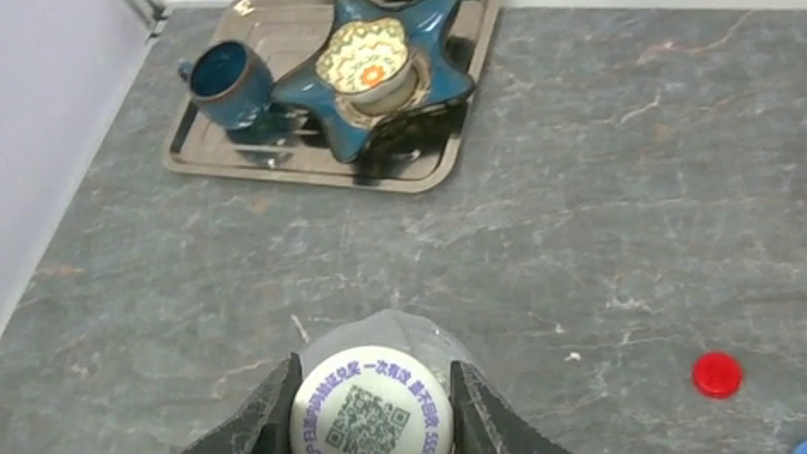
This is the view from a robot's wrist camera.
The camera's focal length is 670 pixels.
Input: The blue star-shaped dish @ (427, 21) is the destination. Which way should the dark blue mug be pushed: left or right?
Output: right
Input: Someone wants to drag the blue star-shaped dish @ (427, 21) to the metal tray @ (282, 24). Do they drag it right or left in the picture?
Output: left
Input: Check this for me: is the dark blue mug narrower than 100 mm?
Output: yes
